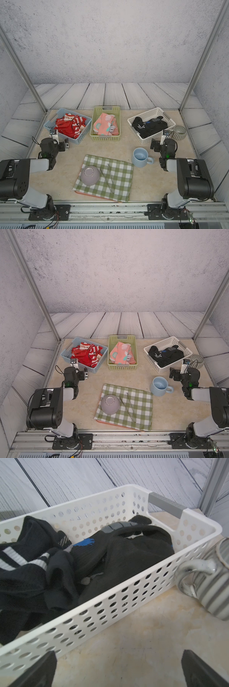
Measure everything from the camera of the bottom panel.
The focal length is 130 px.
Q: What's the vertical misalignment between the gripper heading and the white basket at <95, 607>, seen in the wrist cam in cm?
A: Up by 1.7 cm
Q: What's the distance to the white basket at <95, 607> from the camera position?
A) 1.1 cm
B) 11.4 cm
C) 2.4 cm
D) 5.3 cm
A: B
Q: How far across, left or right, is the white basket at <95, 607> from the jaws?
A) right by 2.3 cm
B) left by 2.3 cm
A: B
